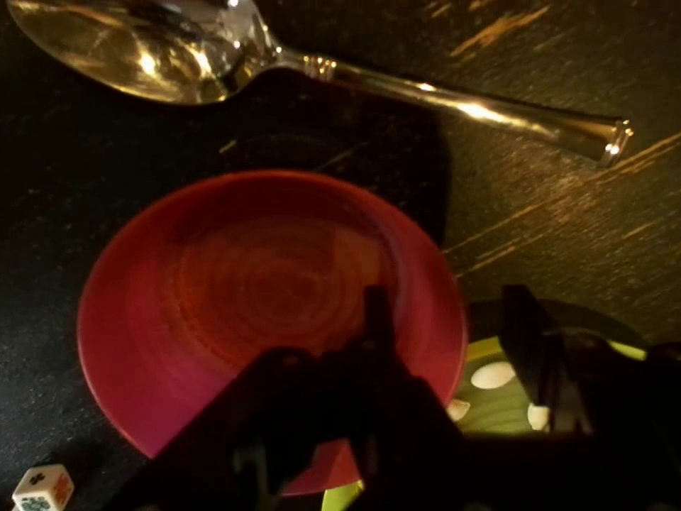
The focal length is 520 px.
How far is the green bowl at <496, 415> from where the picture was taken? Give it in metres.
0.235 metres
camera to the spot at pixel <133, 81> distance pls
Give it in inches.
6.3 inches
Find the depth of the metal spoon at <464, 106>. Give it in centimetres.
17.3 centimetres
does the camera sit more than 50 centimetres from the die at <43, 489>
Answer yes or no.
No
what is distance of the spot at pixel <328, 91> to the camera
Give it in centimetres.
17.4 centimetres
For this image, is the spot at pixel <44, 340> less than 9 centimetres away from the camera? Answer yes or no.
No
